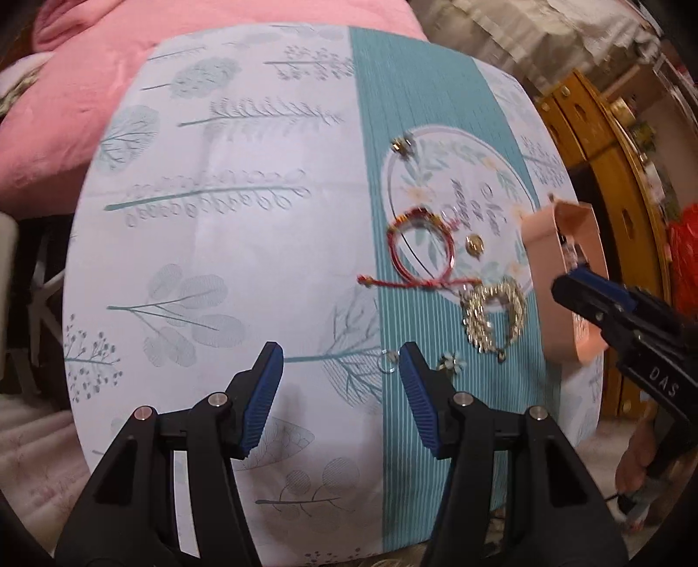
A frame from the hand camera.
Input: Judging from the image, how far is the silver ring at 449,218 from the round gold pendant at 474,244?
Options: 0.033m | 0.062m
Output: 0.033m
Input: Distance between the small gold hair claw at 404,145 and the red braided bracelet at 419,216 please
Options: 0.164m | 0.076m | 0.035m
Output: 0.076m
